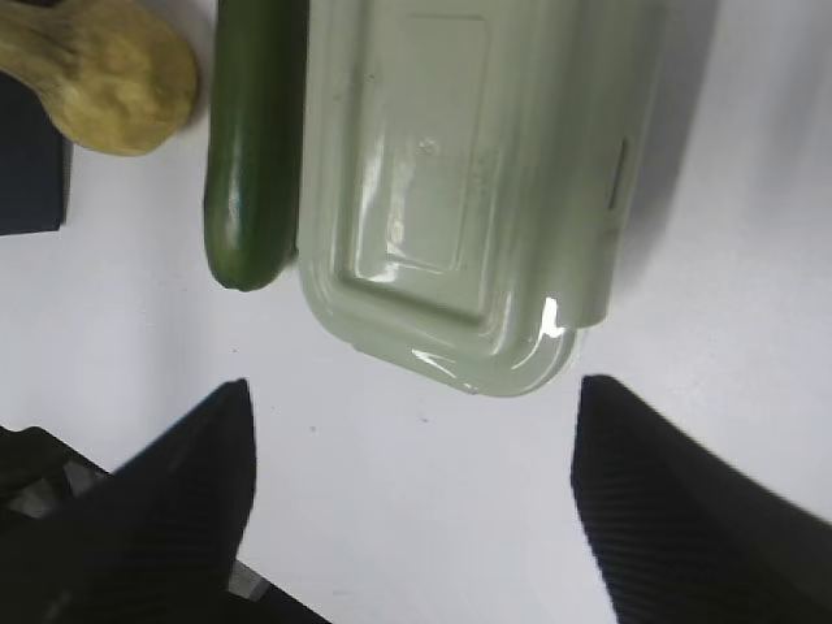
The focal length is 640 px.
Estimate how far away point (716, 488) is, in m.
0.081
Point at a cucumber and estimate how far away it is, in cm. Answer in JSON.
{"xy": [255, 152], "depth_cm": 25.2}
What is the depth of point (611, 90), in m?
0.157
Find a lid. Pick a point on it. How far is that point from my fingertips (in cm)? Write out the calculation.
Where the fingertips would meet: at (412, 422), depth ≈ 12.1 cm
Lid: at (475, 126), depth ≈ 17.3 cm
Ahead = object depth - fingertip depth = 17.3 - 12.1 = 5.2 cm
Right of the fingertips ≈ 1.6 cm
Down from the fingertips ≈ -6.9 cm
Straight-line distance = sqrt(ahead^2 + right^2 + down^2) = sqrt(5.2^2 + 1.6^2 + (-6.9)^2) = 8.8 cm
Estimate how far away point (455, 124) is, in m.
0.176
